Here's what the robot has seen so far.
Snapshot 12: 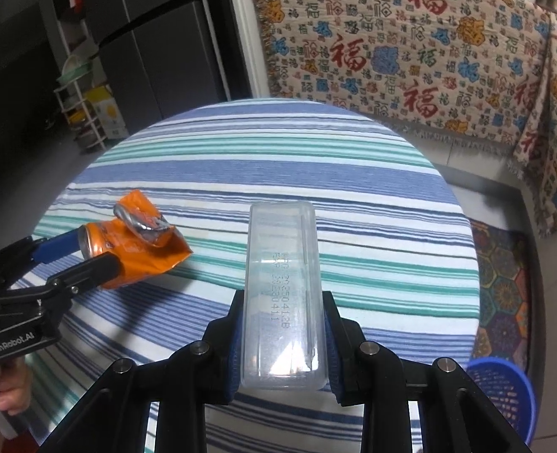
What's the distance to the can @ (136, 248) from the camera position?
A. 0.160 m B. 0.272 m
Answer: A.
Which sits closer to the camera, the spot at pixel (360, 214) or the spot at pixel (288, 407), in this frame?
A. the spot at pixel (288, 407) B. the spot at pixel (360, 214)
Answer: A.
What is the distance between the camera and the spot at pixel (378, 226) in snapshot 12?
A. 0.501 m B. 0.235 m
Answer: B.
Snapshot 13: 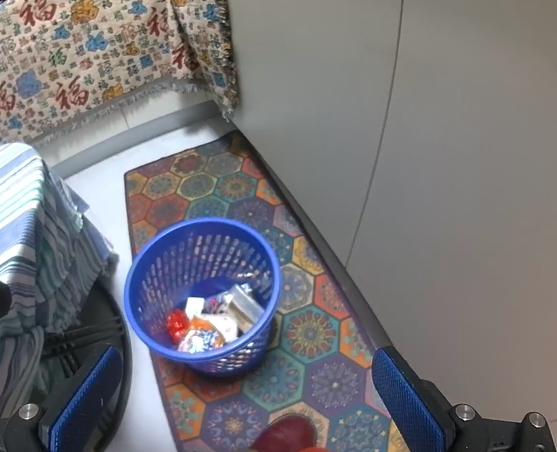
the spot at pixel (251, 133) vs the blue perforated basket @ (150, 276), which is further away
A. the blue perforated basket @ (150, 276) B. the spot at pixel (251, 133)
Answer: B.
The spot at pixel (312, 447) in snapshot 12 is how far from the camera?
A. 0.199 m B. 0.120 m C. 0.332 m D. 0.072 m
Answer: B.
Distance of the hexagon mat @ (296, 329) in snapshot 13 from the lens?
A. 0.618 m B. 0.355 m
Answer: A.
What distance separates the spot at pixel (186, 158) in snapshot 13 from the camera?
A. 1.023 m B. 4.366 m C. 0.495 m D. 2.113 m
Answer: A.
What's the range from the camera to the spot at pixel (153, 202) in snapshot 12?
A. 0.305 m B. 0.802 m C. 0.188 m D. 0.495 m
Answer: A.
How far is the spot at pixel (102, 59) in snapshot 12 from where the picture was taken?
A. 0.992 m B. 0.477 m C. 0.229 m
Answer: A.
